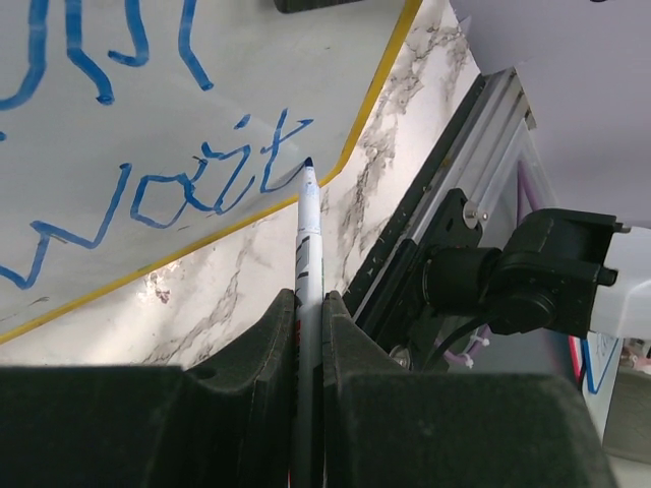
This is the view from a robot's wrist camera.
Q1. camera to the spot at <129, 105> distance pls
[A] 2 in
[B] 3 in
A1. B

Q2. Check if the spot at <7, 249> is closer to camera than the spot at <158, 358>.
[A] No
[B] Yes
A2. B

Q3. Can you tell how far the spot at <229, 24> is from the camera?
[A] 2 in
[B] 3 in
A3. B

